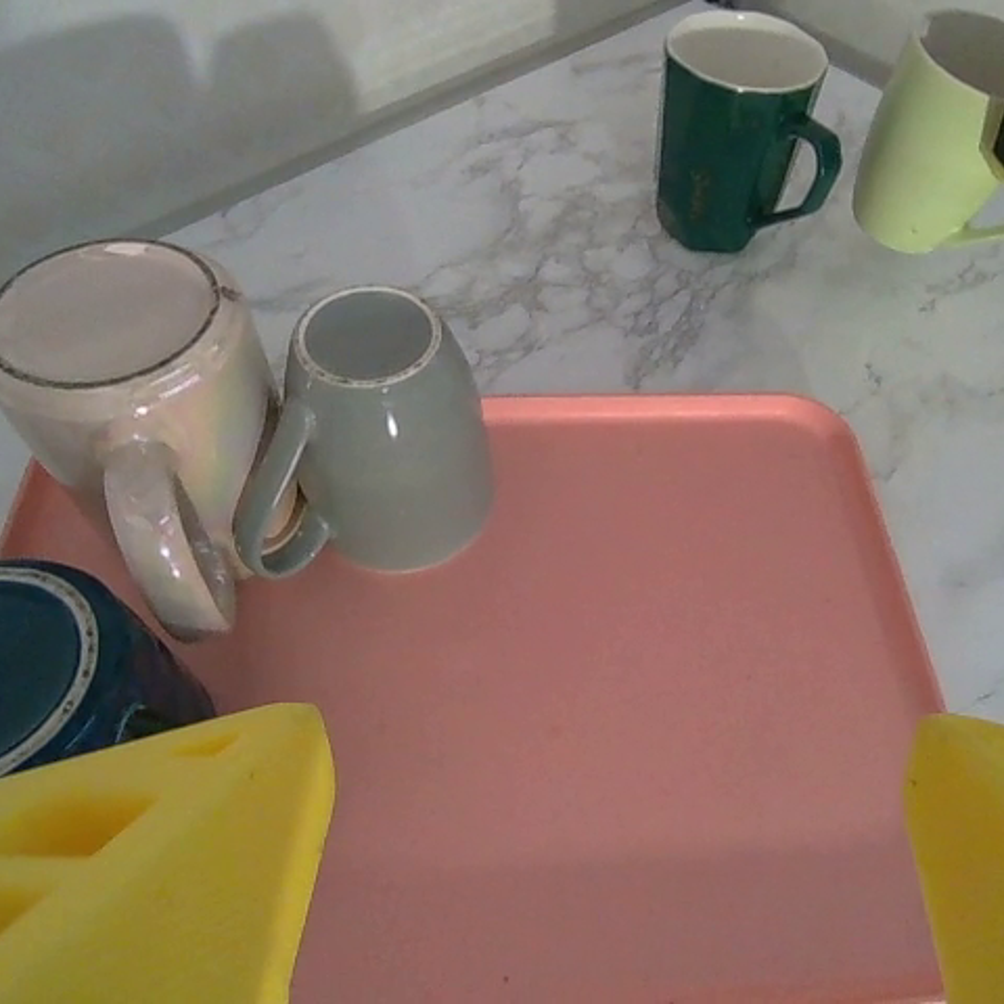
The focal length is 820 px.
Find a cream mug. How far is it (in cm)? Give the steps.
Position in the image: (120, 356)
Edge pixels: (71, 490), (261, 346)
Size in pixels = sqrt((261 - 71)**2 + (490 - 346)**2) = 238 px
True size ~ 8.0 cm
Distance from the camera = focal length * true size / size in pixels = 820 * 8.0 / 238 = 27.6 cm
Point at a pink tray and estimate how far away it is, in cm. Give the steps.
Position in the image: (622, 731)
Edge pixels: (218, 699), (938, 699)
Size in pixels = 938 - 218 = 720 px
True size ~ 28.6 cm
Distance from the camera = focal length * true size / size in pixels = 820 * 28.6 / 720 = 32.6 cm
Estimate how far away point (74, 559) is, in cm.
34.2
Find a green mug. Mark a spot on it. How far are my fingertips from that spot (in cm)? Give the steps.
Where the fingertips would meet: at (620, 754), depth ~ 9.5 cm
Green mug: at (714, 189), depth ~ 45.0 cm
Ahead = object depth - fingertip depth = 45.0 - 9.5 = 35.5 cm
Right of the fingertips ~ 5.5 cm
Down from the fingertips ~ -20.0 cm
Distance = sqrt(ahead**2 + right**2 + down**2) = sqrt(35.5**2 + 5.5**2 + (-20.0)**2) = 41.1 cm
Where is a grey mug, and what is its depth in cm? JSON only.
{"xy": [379, 438], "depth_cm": 29.2}
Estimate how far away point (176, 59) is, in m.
0.45
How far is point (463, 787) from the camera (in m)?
0.30
